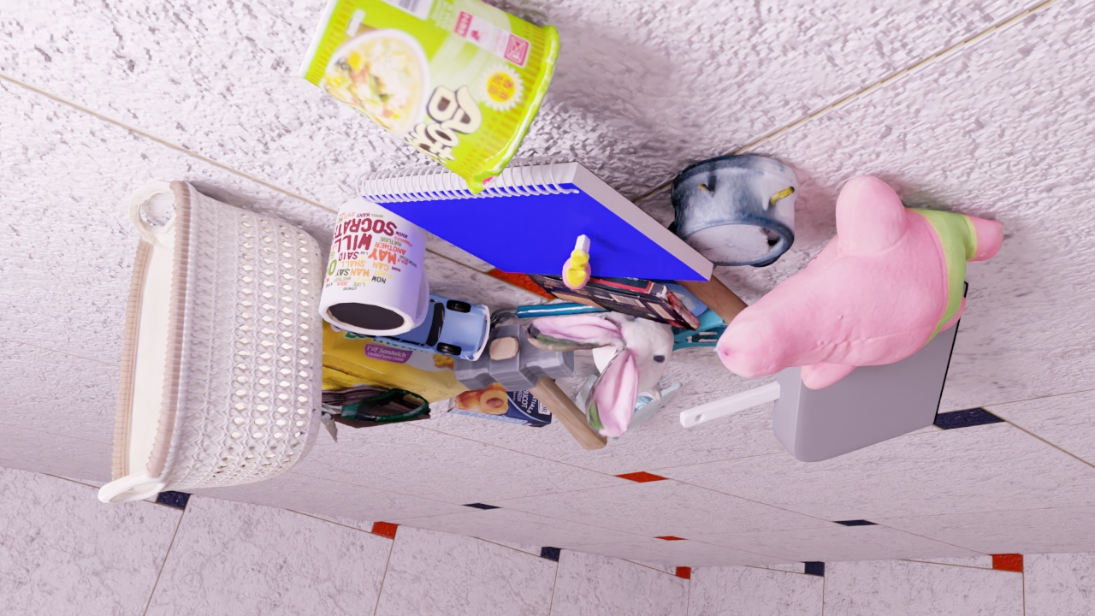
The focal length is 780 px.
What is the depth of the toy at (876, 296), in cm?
57.2
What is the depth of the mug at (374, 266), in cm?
65.0
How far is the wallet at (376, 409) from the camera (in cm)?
91.4
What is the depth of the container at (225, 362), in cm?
64.1
